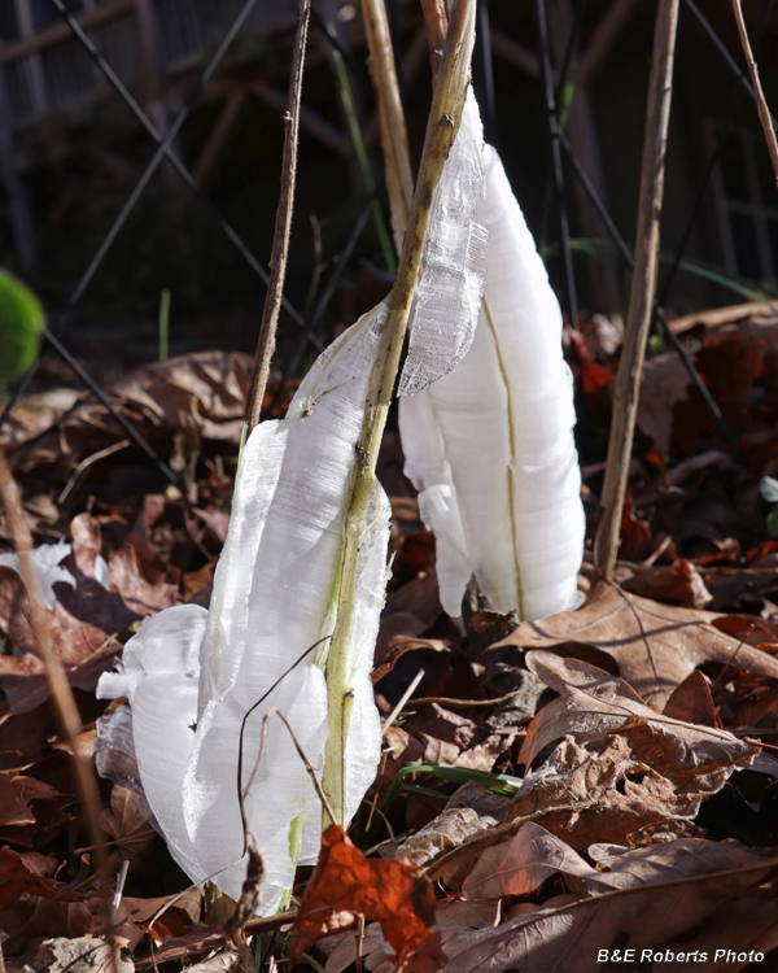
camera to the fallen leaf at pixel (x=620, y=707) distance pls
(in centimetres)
39.9 centimetres

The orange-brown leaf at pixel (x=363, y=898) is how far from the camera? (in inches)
12.4 inches

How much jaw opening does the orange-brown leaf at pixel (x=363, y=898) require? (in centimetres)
3.4 centimetres

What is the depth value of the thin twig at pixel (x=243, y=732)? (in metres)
0.333 metres

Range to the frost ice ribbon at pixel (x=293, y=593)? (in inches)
13.5 inches

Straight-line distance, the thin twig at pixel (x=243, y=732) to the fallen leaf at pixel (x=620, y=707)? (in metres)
0.135 metres

